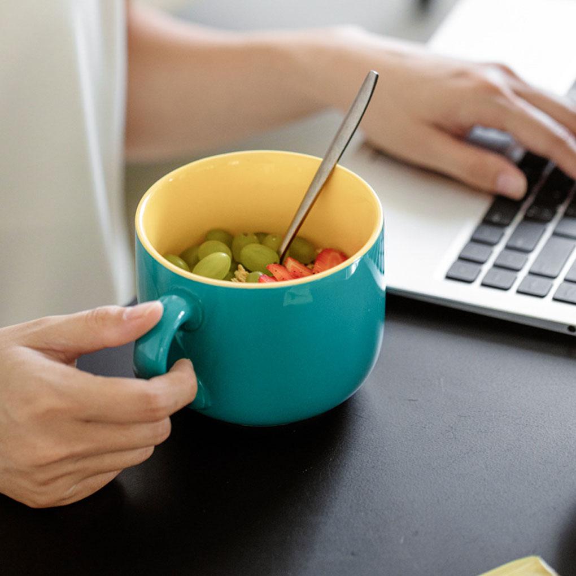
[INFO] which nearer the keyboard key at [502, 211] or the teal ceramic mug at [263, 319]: teal ceramic mug
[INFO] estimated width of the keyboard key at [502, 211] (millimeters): 16
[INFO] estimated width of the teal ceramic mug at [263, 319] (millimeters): 109
